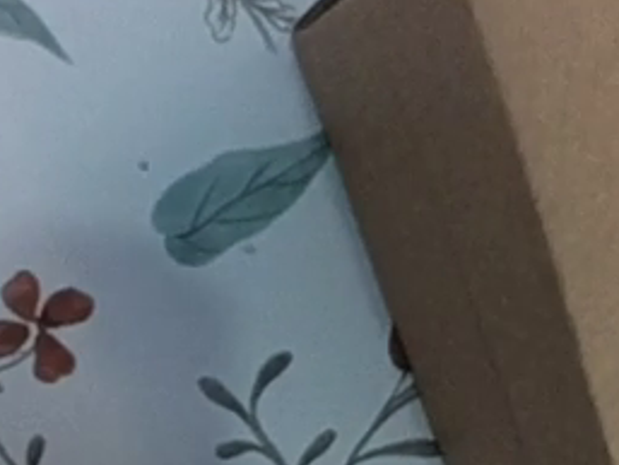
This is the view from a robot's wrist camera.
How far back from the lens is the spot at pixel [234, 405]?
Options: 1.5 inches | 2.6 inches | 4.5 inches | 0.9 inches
4.5 inches
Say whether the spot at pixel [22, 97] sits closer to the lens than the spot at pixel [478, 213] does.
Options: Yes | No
No
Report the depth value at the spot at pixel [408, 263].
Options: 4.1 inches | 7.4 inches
4.1 inches
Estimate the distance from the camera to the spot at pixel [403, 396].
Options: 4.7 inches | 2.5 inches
4.7 inches
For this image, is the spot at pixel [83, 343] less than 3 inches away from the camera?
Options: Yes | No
No
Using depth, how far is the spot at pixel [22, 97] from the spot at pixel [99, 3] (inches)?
0.7 inches
